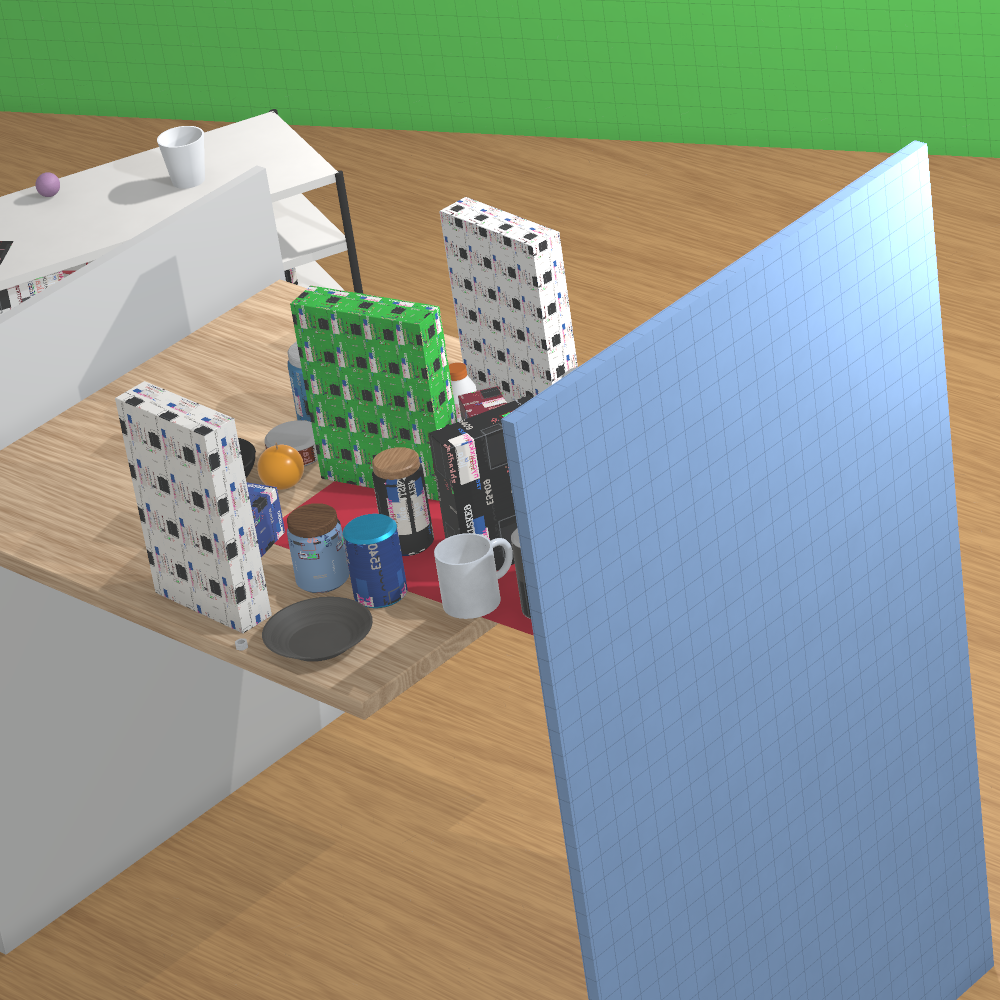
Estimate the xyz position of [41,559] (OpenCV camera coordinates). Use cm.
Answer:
(-64.7, 8.4, 555.6)

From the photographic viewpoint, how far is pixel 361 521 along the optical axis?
5.318 m

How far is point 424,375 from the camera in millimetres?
5439

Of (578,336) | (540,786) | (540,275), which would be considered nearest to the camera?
(540,275)

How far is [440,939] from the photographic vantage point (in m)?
6.029

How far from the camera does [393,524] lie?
5301mm

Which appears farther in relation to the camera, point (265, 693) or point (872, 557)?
point (265, 693)

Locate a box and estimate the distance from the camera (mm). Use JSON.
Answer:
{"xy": [508, 299], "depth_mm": 5640}

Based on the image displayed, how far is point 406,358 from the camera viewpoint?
5.439 m

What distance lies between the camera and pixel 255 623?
5.333m

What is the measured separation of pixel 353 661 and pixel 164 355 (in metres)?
0.959

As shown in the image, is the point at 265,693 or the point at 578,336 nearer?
the point at 265,693

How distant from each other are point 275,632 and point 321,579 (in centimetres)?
12.1

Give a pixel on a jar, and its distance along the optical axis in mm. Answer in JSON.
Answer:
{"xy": [404, 497], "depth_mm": 5382}

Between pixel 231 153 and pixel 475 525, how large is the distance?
5.763ft

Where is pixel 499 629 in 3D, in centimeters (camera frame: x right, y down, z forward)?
(-0.1, 22.2, 674.5)

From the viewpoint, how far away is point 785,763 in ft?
17.214

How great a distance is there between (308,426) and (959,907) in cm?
116.9

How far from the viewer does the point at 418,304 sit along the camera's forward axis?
544.4 cm
